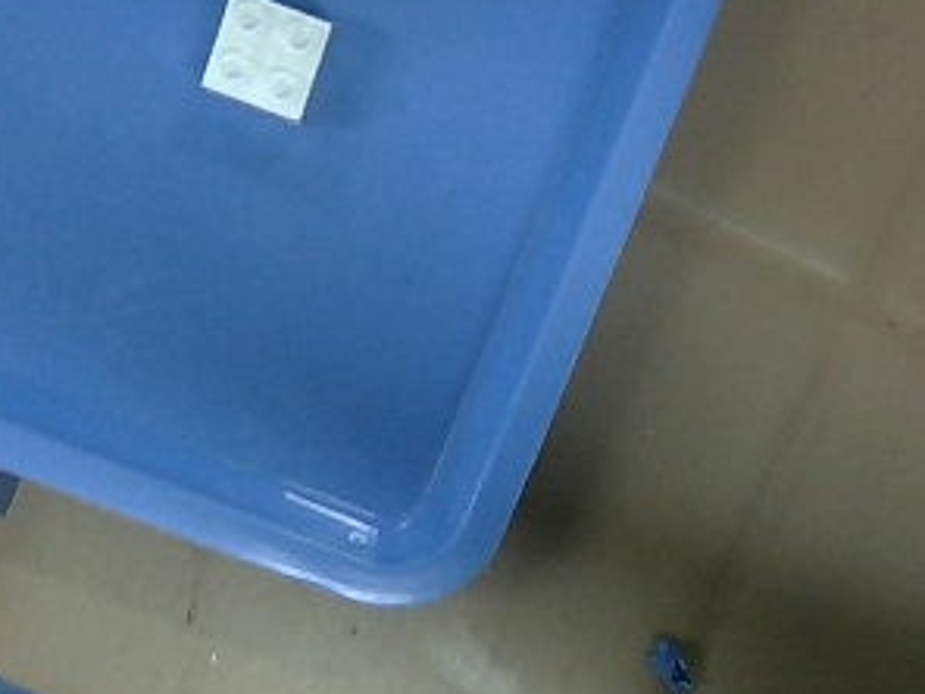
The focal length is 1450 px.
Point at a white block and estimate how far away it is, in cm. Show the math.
Position in the image: (264, 57)
Opposite edges: (247, 105), (284, 5)
Apparent span = √((284 - 247)² + (105 - 5)²) = 107 px
True span ≈ 3.4 cm
Depth = focal length · true span / apparent span = 1450 · 3.4 / 107 = 46.1 cm
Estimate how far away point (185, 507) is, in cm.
41.6
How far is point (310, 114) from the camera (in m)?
0.473
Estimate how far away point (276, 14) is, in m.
0.465
